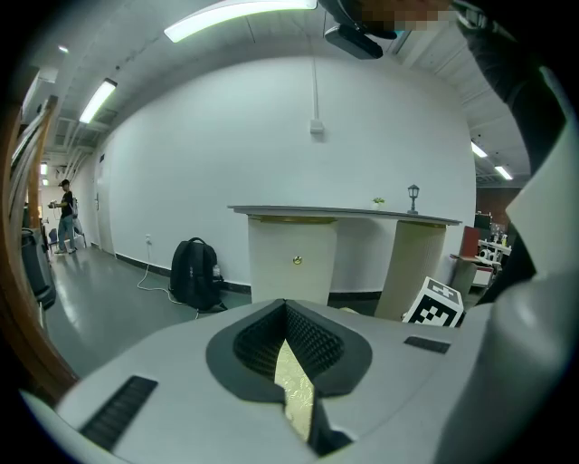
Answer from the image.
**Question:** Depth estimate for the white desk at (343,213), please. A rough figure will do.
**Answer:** 38 centimetres

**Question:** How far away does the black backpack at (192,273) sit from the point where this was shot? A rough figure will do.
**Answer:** 86 centimetres

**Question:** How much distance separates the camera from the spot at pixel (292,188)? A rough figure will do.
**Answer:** 94 centimetres

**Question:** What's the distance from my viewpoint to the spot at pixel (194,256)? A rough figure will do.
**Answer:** 83 centimetres

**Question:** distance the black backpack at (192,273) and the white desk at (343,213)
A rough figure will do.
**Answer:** 105 centimetres

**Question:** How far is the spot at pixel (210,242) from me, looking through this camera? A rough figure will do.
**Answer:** 106 centimetres

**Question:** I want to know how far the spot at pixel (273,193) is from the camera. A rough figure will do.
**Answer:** 95 centimetres

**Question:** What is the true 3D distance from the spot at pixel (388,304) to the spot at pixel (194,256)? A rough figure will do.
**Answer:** 132 centimetres

